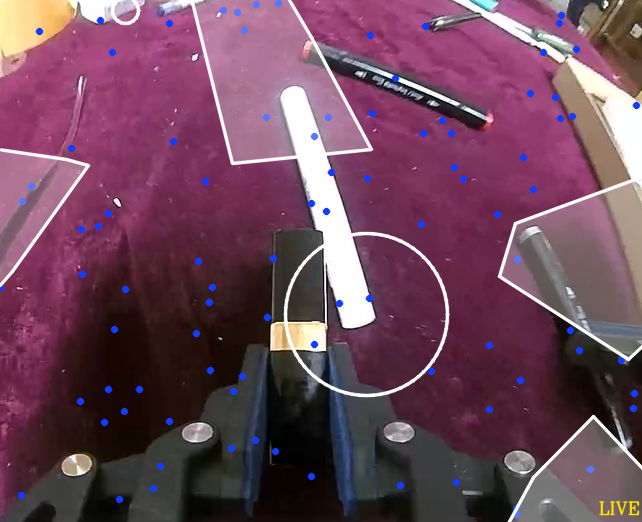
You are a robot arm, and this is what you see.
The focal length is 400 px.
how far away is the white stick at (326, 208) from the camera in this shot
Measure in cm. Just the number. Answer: 18.5
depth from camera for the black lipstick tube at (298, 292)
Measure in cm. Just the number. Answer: 12.1
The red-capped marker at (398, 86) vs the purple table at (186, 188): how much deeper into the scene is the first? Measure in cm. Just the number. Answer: 7.4
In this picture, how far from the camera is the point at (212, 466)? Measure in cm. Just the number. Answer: 7.2
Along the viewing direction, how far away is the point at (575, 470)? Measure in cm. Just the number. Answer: 16.0
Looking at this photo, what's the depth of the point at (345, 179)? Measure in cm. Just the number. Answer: 21.1
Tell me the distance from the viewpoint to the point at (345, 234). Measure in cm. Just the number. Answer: 18.2
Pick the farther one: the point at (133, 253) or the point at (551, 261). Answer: point at (551, 261)
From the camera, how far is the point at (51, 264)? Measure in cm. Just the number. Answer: 14.6
